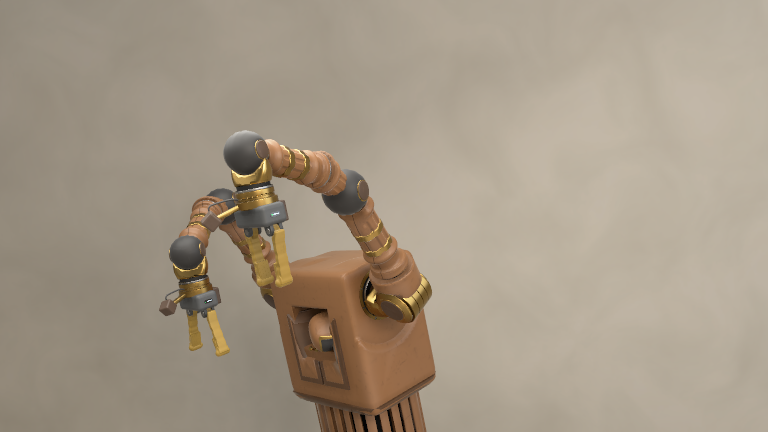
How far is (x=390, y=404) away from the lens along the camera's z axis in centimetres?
159.2

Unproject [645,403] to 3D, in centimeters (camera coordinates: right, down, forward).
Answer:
(100.5, 72.1, 256.4)

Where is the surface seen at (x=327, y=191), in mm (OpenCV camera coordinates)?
(-107, -46, 1264)

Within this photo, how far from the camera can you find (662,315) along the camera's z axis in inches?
99.41

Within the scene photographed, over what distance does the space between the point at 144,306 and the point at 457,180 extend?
1.278 metres

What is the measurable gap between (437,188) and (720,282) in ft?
3.688

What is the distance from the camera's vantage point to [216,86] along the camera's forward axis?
244.4cm

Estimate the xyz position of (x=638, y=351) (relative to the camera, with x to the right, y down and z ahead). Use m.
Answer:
(0.970, 0.516, 2.541)

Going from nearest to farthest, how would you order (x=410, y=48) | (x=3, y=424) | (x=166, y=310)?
(x=166, y=310) → (x=410, y=48) → (x=3, y=424)

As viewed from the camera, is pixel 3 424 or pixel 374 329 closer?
pixel 374 329

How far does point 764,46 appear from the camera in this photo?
2.411 meters

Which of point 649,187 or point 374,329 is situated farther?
point 649,187

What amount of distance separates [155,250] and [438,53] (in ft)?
4.213

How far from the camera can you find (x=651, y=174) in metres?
2.466

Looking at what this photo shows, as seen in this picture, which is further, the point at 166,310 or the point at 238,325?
the point at 238,325

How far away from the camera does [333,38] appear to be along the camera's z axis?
2421mm

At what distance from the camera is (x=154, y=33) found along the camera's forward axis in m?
2.425

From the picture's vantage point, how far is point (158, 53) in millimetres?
2432

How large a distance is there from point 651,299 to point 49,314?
2.287m

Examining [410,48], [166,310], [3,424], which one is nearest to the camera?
[166,310]

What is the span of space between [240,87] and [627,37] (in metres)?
1.418

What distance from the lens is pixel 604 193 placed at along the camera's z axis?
97.46 inches

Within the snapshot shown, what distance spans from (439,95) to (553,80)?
1.372ft
